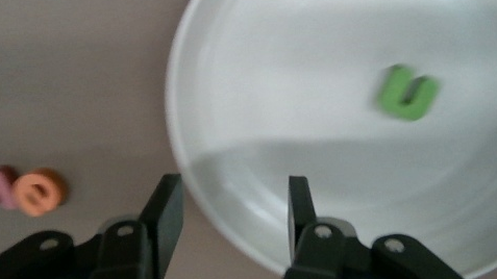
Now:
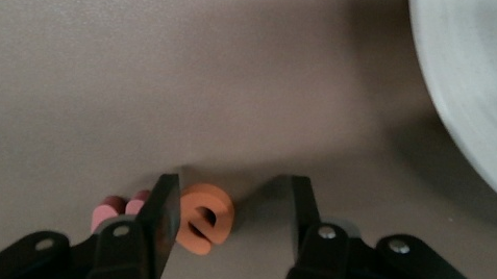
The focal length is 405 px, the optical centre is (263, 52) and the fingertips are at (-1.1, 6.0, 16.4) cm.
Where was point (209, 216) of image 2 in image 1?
[41, 191]
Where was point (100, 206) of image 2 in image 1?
out of view
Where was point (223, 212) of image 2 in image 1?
[56, 190]
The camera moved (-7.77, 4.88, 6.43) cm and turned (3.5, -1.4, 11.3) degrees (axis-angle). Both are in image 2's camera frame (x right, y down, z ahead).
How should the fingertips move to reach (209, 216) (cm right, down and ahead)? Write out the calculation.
Match in image 1: (41, 191)
Lens distortion: small
Corrected for the turn = (41, 191) rotated by (-3.5, 1.4, -11.3) degrees = (82, 258)
Shift in x = 82 - 209 = -127 px
Pixels from centre = 82 - 263 = -181 px
Depth = (focal length * move right - pixels from centre * move ahead) / shift = (405 * (-7.77) - (-181) * 6.43) / (-127) = (-3146.85 - (-1163.83)) / (-127) = -1983.02 / (-127) = 15.6 cm
Right of the camera = (x - centre x) * depth / focal length = (209 - 263) * 15.6 / 405 = -2.1 cm
Down from the camera = (y - centre y) * depth / focal length = (216 - 52) * 15.6 / 405 = 6.3 cm
Offset = (right, down, depth) - fingertips = (-2.1, 6.3, 15.6) - (-1.1, 6.0, 16.4) = (-1.0, 0.3, -0.8) cm
Between the fingers? yes
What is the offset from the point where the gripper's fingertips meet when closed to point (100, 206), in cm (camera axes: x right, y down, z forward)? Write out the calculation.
Match in image 1: out of view, so can't triangulate
Estimated depth ~ 16.2 cm
Right of the camera = (x - centre x) * depth / focal length = (100 - 263) * 16.2 / 405 = -6.5 cm
Down from the camera = (y - centre y) * depth / focal length = (206 - 52) * 16.2 / 405 = 6.2 cm
Offset = (right, down, depth) - fingertips = (-6.5, 6.2, 16.2) - (-1.1, 6.0, 16.4) = (-5.4, 0.2, -0.2) cm
Between the fingers? no
